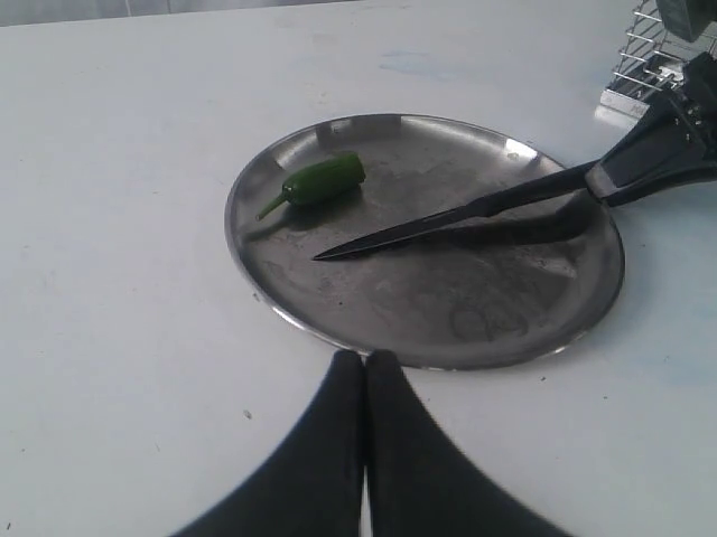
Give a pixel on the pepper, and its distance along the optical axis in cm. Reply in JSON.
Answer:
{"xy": [324, 178], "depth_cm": 37.9}

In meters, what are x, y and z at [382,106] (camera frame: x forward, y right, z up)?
(0.519, 0.025, 0.129)

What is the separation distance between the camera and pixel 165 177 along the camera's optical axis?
0.40 meters

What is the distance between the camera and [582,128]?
0.51 meters

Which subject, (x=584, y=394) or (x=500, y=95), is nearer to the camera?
(x=584, y=394)

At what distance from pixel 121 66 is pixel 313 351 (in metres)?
0.41

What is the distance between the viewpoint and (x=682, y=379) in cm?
28.8

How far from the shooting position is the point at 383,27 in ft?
2.30

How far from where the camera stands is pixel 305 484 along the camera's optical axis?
0.229ft

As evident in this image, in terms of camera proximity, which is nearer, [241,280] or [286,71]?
[241,280]

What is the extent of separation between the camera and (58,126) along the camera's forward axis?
1.463 feet

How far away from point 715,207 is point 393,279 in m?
0.27

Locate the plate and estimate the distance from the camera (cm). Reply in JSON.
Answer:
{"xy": [448, 326], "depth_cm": 30.3}

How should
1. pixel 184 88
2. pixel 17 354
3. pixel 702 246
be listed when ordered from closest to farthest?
pixel 17 354 < pixel 702 246 < pixel 184 88

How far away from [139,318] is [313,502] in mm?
255

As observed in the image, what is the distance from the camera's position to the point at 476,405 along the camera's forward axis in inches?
10.48

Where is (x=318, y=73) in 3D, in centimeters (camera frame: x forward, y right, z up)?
(57.0, -3.9, 17.6)

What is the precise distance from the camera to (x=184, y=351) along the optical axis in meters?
0.28

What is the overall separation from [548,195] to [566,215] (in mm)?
27
